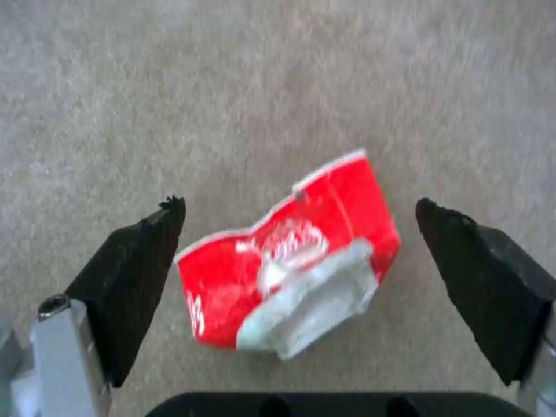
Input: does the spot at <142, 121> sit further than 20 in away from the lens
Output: Nope
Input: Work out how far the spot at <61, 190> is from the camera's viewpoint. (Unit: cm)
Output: 25.4 cm
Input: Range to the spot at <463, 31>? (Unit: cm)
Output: 25.9 cm
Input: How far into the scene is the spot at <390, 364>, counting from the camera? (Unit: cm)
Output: 20.9 cm
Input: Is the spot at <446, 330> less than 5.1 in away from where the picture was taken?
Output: Nope
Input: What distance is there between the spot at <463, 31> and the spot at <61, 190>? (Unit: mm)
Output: 385 mm
